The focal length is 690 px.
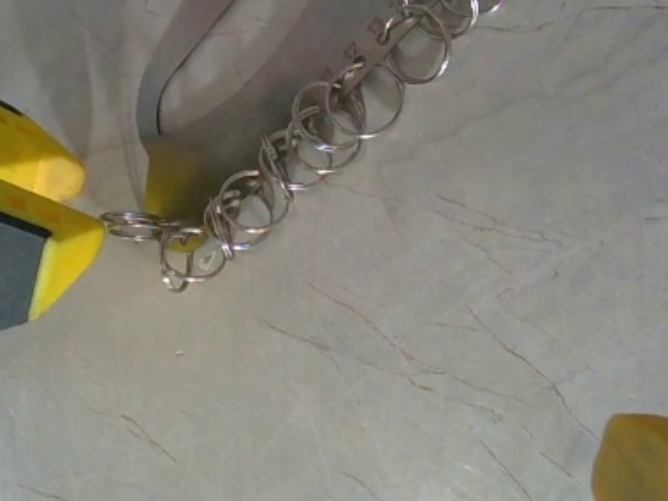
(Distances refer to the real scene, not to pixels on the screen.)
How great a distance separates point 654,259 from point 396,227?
0.216ft

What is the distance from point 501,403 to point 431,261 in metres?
0.041

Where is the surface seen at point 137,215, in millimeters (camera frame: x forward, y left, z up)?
(259, 76, 13)

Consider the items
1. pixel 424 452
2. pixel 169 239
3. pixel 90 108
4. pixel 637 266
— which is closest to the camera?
pixel 637 266

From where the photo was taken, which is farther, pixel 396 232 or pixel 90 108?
pixel 90 108

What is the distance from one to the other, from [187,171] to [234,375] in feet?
0.246

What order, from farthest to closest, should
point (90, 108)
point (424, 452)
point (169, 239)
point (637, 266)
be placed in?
1. point (90, 108)
2. point (169, 239)
3. point (424, 452)
4. point (637, 266)

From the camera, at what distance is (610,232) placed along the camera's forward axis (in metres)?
0.175

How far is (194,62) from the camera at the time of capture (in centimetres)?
25.1

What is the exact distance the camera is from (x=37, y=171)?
0.259 meters

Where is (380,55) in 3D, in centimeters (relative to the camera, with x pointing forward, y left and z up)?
(20.6, -1.4, 5.8)

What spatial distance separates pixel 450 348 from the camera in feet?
0.638

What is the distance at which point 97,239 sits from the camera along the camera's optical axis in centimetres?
23.5

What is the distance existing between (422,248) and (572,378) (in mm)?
50

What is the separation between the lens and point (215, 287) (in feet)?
0.785

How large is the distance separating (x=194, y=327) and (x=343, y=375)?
6.2 cm

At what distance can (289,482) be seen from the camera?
220 mm

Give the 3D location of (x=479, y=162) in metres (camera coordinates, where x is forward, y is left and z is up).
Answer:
(0.192, -0.039, 0.024)

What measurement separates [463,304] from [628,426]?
0.326ft

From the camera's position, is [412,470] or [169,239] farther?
[169,239]

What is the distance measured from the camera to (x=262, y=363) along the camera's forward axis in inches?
8.93

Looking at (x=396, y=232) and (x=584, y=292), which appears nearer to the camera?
(x=584, y=292)

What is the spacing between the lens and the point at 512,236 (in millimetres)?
187
